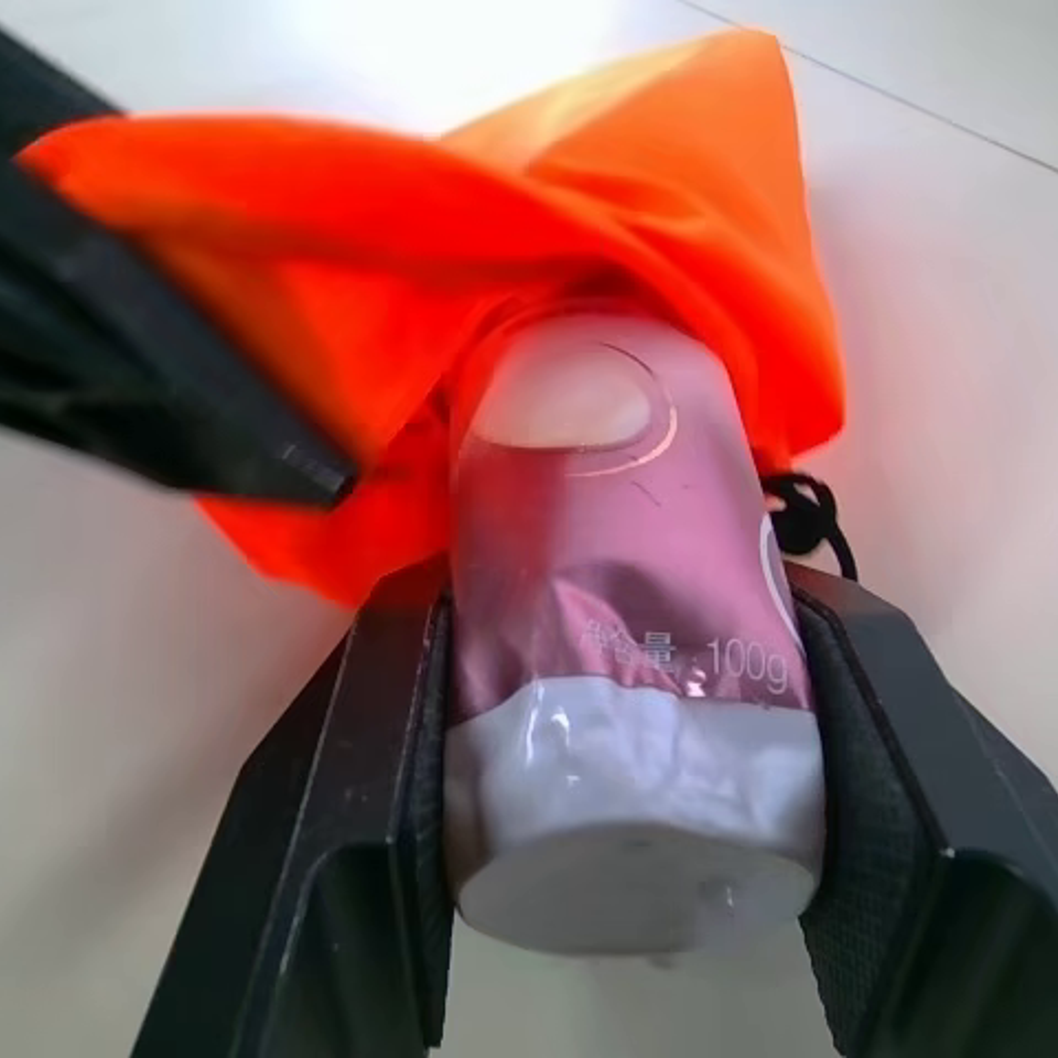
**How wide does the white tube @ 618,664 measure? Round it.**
3 cm

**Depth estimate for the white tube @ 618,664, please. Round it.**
7 cm

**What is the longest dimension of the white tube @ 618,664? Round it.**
6 cm

